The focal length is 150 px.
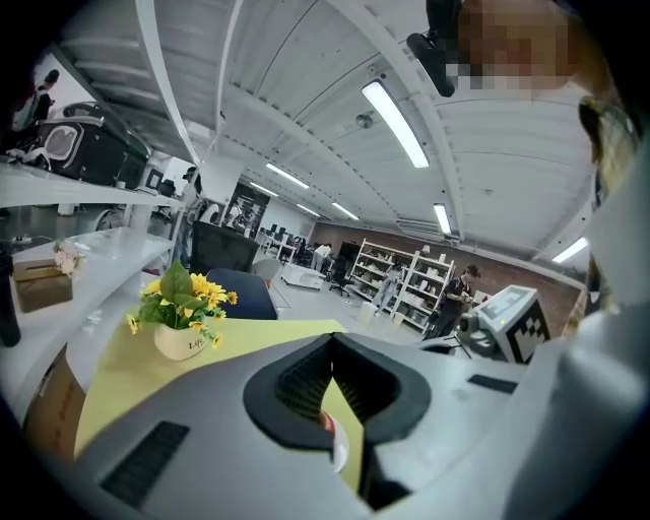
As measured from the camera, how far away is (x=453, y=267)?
333.3 cm

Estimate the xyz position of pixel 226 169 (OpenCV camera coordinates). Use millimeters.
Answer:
(-3245, -2906, 4006)

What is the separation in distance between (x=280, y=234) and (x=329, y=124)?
3.42 m

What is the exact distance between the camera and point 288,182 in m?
4.67

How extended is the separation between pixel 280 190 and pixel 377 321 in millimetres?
4897

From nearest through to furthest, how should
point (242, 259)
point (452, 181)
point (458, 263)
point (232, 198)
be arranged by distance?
point (242, 259)
point (452, 181)
point (458, 263)
point (232, 198)

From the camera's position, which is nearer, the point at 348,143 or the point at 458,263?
the point at 348,143

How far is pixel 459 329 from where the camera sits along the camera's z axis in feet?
0.51

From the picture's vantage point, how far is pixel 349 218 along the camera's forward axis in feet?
17.77

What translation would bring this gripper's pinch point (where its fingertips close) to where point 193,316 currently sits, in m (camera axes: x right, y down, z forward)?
(-0.254, 0.052, 0.109)

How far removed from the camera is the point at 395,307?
3987 millimetres

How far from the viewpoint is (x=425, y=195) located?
275.2 centimetres

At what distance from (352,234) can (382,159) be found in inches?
126.88

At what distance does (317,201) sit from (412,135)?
398.1 centimetres

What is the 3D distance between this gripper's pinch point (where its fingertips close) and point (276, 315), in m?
0.78

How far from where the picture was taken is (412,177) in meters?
2.41

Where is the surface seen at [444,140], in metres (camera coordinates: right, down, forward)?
(1.379, -1.404, 1.277)

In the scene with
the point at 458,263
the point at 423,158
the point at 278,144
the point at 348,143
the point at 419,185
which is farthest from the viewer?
the point at 458,263

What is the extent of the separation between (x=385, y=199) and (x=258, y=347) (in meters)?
4.20

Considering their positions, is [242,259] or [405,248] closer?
[242,259]

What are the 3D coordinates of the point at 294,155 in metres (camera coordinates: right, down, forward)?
(-0.783, -2.402, 3.132)

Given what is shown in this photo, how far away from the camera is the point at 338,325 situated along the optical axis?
729 mm

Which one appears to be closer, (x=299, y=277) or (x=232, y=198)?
(x=299, y=277)

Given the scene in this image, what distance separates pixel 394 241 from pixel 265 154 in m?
4.67

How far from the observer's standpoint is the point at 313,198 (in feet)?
16.07

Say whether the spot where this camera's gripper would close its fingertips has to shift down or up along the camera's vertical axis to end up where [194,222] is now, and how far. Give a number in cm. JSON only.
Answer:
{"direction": "up", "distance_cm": 29.2}

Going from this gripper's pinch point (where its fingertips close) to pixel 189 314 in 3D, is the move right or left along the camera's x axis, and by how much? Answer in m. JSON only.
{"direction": "left", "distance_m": 0.257}
